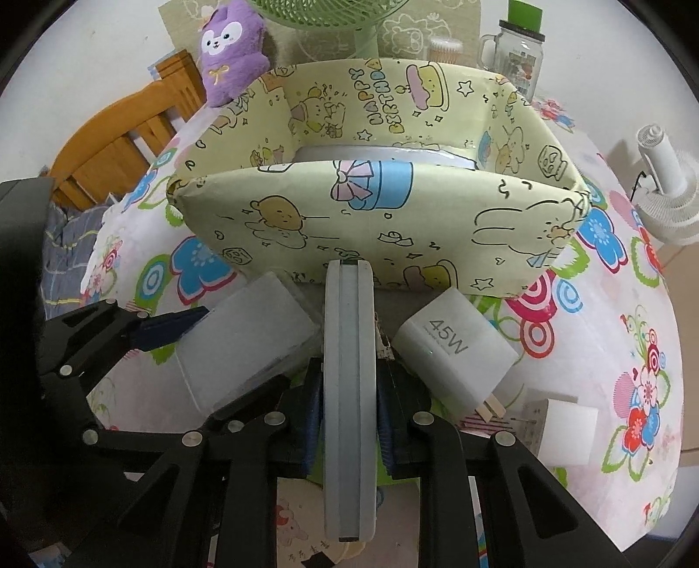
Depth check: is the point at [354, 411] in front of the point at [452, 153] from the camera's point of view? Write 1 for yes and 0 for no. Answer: 1
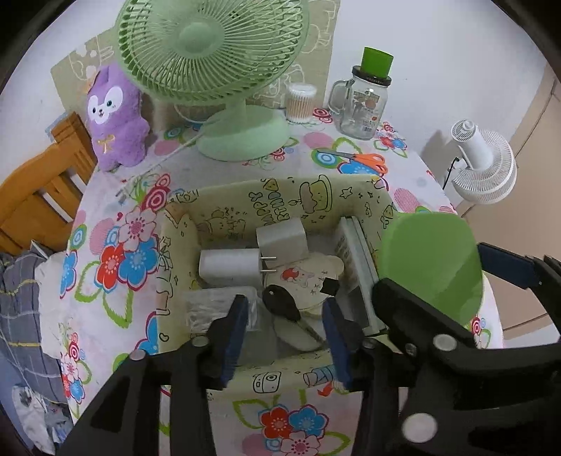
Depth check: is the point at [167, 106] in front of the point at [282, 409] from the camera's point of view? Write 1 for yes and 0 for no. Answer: 0
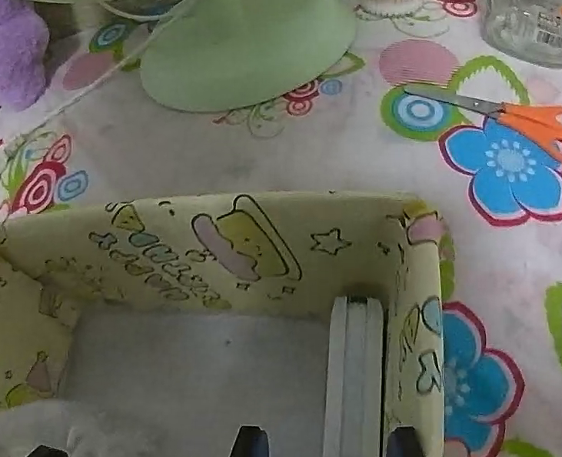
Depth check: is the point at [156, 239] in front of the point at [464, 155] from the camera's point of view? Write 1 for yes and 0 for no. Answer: 1
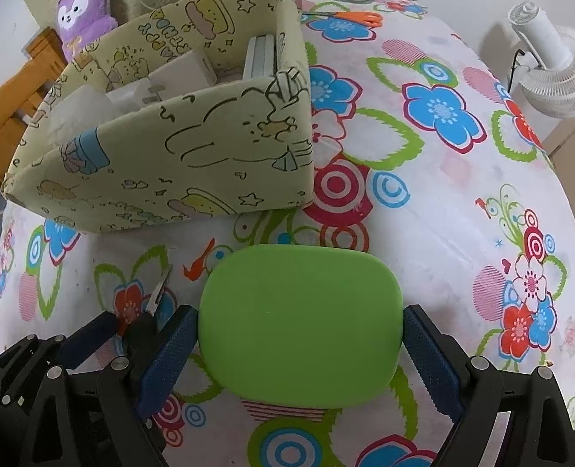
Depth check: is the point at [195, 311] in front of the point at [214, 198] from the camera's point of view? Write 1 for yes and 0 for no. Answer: 1
